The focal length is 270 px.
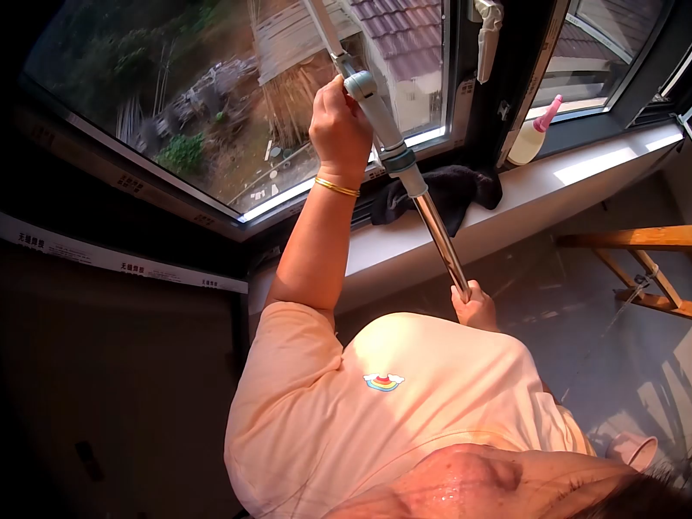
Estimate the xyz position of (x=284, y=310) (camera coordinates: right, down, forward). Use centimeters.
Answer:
(-8.0, 6.4, 32.9)

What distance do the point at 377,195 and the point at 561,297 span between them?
180.4 centimetres

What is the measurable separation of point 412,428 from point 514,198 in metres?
0.552

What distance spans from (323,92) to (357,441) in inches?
13.74

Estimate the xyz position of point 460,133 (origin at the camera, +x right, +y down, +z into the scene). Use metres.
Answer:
(0.225, -0.258, 0.458)

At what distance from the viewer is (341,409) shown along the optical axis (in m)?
0.200

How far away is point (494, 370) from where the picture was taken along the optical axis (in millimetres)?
237

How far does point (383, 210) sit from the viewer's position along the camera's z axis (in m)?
0.547

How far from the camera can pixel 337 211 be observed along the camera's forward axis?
336mm

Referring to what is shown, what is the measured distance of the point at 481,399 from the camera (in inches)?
7.89

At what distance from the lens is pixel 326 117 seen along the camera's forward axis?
27.1cm

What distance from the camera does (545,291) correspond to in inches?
60.70

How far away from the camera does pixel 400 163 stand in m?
0.305

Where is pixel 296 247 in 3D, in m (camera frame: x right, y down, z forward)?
(-0.066, -0.016, 0.350)

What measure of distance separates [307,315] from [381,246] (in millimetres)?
298

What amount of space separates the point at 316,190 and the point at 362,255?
282 millimetres

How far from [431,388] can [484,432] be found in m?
0.068

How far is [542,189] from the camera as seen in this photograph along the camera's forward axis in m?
0.499

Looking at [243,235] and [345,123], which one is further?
[243,235]
